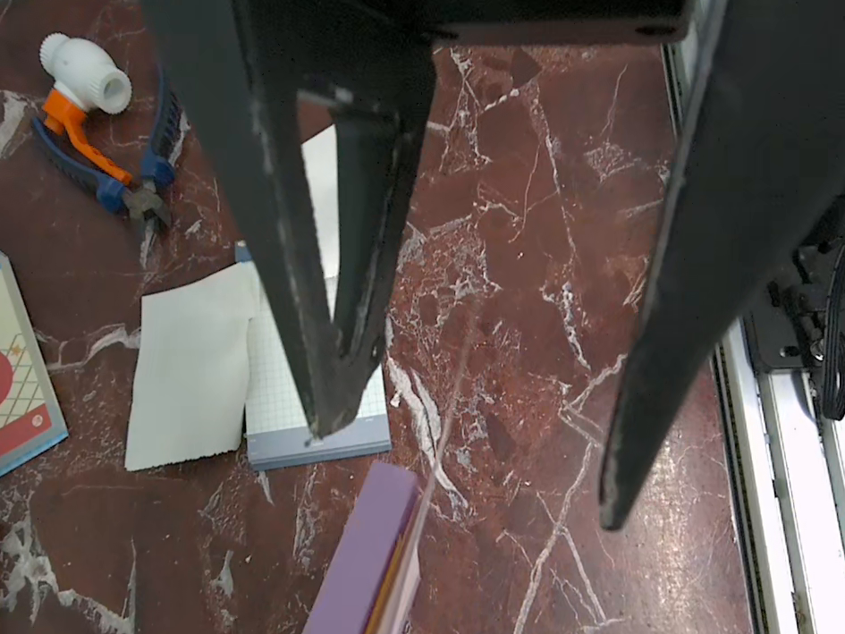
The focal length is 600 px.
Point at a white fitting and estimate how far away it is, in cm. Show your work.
Pixel: (93, 83)
Opposite edges: (47, 37), (121, 111)
Span in pixels = √((121 - 47)² + (111 - 37)²) = 105 px
Real span ≈ 7.7 cm
Depth = focal length × real span / span in pixels = 600 × 7.7 / 105 = 44.0 cm
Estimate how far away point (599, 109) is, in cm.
43.3
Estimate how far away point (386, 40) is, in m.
0.118
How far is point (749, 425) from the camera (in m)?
0.361
